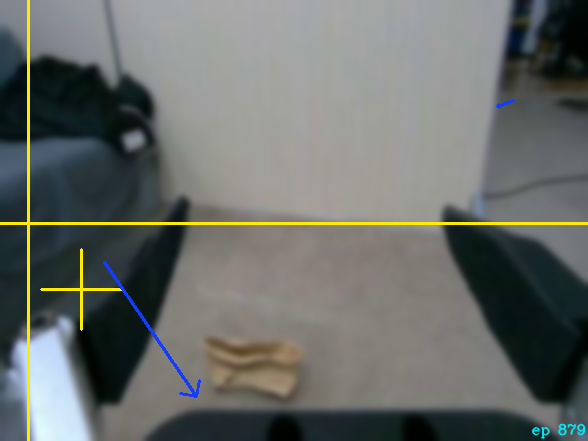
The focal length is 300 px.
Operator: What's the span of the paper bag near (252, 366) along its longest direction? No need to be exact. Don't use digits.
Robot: nineteen centimetres
